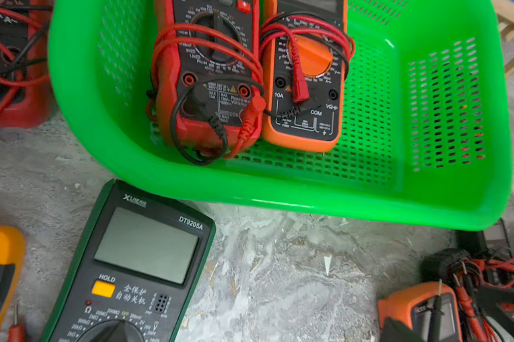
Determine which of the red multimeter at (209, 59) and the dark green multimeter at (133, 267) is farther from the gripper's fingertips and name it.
the red multimeter
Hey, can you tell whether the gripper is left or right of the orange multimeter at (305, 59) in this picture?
left
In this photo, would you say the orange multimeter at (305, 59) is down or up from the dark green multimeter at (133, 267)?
up
